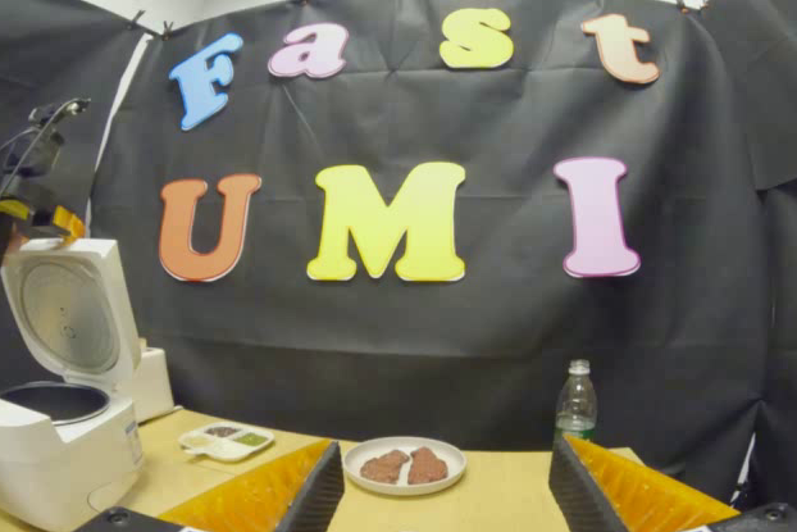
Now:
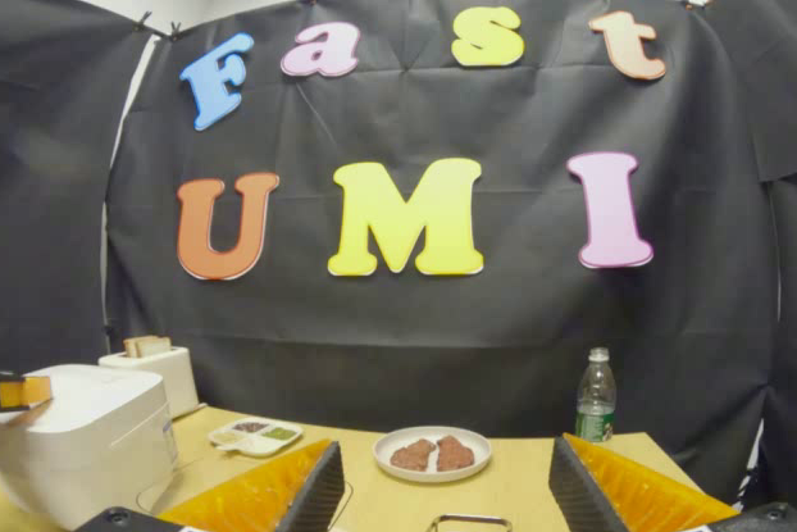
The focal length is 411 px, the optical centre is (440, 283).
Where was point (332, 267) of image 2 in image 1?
[311, 271]
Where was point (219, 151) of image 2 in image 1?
[204, 152]
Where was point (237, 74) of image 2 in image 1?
[225, 75]
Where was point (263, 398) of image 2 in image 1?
[238, 402]
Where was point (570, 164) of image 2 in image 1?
[557, 169]
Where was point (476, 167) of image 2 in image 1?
[460, 171]
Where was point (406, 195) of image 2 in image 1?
[388, 199]
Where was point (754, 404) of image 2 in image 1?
[745, 418]
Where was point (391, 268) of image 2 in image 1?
[370, 273]
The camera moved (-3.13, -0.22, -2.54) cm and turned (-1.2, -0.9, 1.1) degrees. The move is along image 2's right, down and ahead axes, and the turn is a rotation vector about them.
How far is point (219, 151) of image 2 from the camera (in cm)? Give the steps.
Same point in image 1: (204, 152)
Lens distortion: too large to triangulate
Depth by eye ≈ 93.6 cm
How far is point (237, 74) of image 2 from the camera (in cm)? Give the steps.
Same point in image 1: (225, 75)
Lens distortion: too large to triangulate
Depth by eye ≈ 94.9 cm
